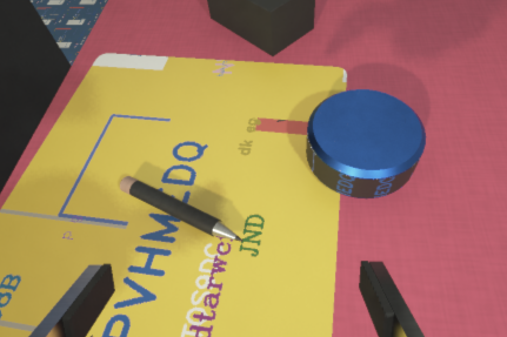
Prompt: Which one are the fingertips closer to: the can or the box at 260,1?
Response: the can

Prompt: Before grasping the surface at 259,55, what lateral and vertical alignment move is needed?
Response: 0.1 inches to the right, then 2.5 inches up

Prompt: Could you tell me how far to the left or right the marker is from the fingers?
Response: 2.2 inches to the left

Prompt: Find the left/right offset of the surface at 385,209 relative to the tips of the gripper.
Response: 3.8 inches to the right

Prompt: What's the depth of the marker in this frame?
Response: about 10.3 inches

